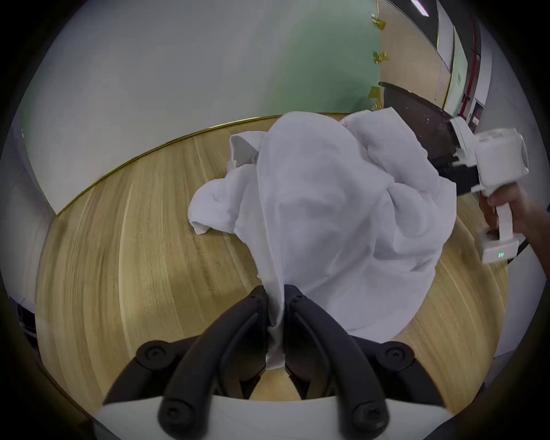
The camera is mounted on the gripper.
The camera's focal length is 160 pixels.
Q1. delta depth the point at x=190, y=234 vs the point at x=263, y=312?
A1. Roughly 7.0 cm farther from the camera.

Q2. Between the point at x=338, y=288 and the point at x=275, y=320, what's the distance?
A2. Straight line: 6.2 cm.

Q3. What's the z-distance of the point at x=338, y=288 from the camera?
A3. I'd say 12.1 cm.

